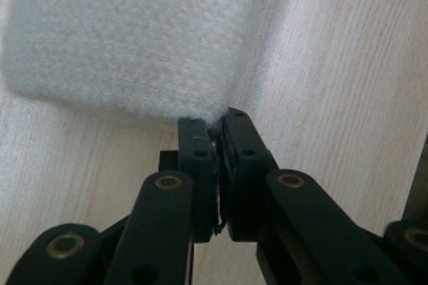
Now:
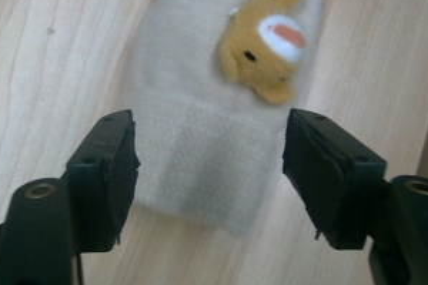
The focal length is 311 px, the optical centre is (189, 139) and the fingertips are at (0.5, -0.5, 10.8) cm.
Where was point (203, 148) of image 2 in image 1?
[140, 0]
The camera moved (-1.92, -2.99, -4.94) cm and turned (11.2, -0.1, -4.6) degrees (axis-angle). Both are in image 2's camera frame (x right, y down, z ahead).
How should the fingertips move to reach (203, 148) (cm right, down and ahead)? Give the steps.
In image 1: (140, 0)
Lens distortion: small
Without the rotation = (140, 0) rotated by (-11.2, 0.1, 4.6) degrees = (152, 65)
Disparity in y = 65 - 148 = -83 px
Pixels from centre = 65 - 139 = -74 px
Depth = (focal length * move down - pixels from centre * move ahead) / disparity = (311 * (-2.99) - (-74) * (-4.94)) / (-83) = (-929.89 - 365.56) / (-83) = -1295.45 / (-83) = 15.6 cm
Right of the camera = (x - centre x) * depth / focal length = (203 - 189) * 15.6 / 311 = 0.7 cm
Down from the camera = (y - centre y) * depth / focal length = (148 - 139) * 15.6 / 311 = 0.5 cm
Offset = (right, down, depth) - fingertips = (0.7, 0.5, 15.6) - (0.5, -0.5, 10.8) = (0.2, 1.0, 4.8) cm
Between the fingers? no
